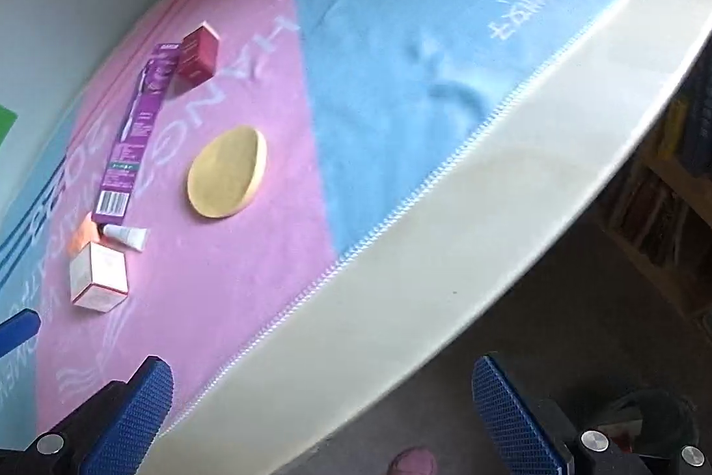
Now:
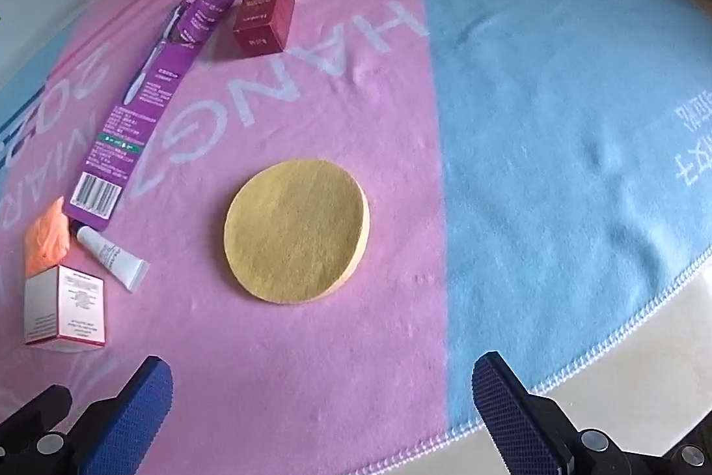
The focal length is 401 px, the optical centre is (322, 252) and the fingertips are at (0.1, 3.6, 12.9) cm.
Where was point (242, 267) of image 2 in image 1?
[201, 204]
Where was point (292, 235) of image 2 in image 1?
[223, 173]
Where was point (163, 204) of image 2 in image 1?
[155, 192]
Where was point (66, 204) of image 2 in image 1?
[94, 215]
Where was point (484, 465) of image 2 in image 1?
[372, 283]
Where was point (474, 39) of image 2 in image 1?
[327, 19]
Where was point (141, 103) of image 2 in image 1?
[133, 137]
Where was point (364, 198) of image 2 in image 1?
[260, 136]
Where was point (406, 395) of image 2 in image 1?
[305, 242]
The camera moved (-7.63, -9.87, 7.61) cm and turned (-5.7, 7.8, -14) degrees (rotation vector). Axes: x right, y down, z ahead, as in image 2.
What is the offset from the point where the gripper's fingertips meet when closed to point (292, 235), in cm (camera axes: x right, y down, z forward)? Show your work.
Match in image 1: (223, 173)
Lens distortion: small
With the camera's turn undone = (223, 173) rotated by (5.7, -7.8, 14) degrees = (189, 96)
Shift in y = 96 − 235 = -139 px
Pixels from centre = 96 − 252 = -156 px
Depth = (focal length × move down − pixels from centre × move ahead) / shift = (401 × (-9.87) − (-156) × 7.61) / (-139) = (-3957.87 − (-1187.16)) / (-139) = -2770.71 / (-139) = 19.9 cm
Right of the camera = (x − centre x) × depth / focal length = (292 − 322) × 19.9 / 401 = -1.5 cm
Down from the camera = (y − centre y) × depth / focal length = (235 − 252) × 19.9 / 401 = -0.8 cm
From the fingertips = (right, down, depth) − fingertips = (-1.5, -0.8, 19.9) − (0.1, 3.6, 12.9) = (-1.6, -4.4, 7.0) cm
Between the fingers? no
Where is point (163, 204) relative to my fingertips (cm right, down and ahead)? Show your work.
Match in image 1: (155, 192)
Lens distortion: too large to triangulate
Depth ≈ 23.4 cm
Right of the camera ≈ -9.9 cm
Down from the camera ≈ -2.9 cm
From the fingertips = (right, down, depth) − fingertips = (-9.9, -2.9, 23.4) − (0.1, 3.6, 12.9) = (-10.0, -6.5, 10.5) cm
Between the fingers? no
